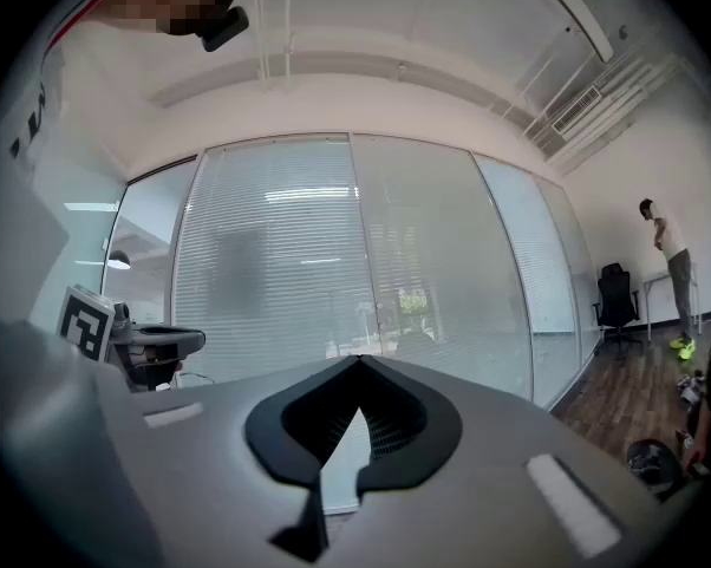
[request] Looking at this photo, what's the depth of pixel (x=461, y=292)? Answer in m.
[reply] 0.759 m.
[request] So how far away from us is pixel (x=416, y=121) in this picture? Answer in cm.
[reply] 95.7 cm.
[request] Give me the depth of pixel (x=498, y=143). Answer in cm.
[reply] 106.1 cm.
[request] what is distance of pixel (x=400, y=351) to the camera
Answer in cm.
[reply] 68.8 cm.
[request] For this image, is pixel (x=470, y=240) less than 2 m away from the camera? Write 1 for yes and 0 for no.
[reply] 1
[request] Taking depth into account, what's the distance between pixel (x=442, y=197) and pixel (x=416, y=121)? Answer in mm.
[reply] 720 mm.
